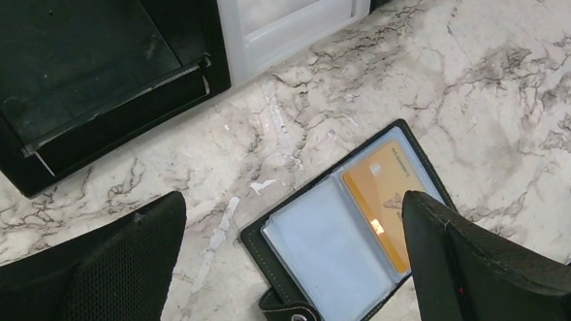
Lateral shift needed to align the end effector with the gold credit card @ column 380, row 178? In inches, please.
right: 2.2 in

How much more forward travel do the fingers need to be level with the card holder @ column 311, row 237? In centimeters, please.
~5.1 cm

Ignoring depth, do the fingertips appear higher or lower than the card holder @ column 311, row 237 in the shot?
higher

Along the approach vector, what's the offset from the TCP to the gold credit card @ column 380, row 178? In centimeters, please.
~10.0 cm

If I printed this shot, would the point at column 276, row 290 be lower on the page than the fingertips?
yes

